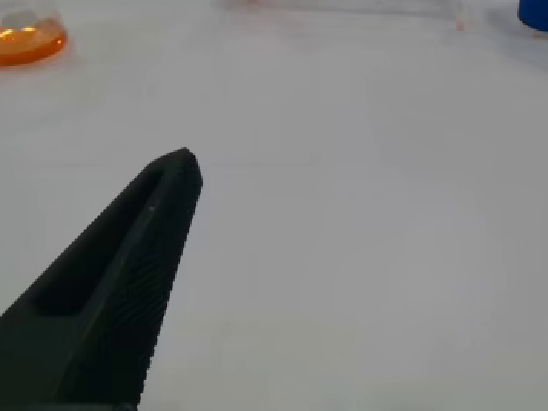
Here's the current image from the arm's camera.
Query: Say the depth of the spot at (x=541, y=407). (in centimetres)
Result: approx. 21.5 centimetres
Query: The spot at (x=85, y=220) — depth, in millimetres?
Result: approx. 317 millimetres
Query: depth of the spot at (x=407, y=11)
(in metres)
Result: approx. 0.489 metres
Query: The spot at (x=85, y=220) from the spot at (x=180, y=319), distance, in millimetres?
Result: approx. 96 millimetres
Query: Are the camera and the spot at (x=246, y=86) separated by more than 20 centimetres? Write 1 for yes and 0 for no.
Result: 1
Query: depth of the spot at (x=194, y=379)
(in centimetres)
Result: approx. 24.2 centimetres
